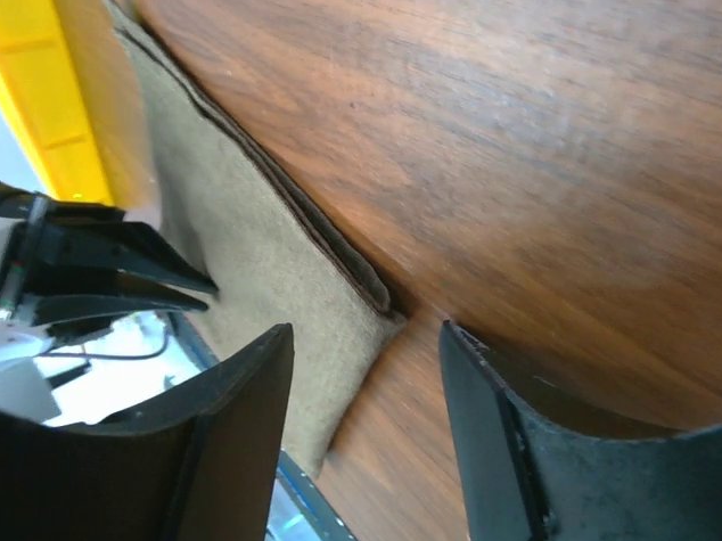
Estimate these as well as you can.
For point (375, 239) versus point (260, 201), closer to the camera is point (375, 239).
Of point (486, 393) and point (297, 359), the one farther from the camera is point (297, 359).
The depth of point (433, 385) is 17.4 cm.
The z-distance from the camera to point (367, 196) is 15.3 cm.
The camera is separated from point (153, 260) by 32.2 cm.
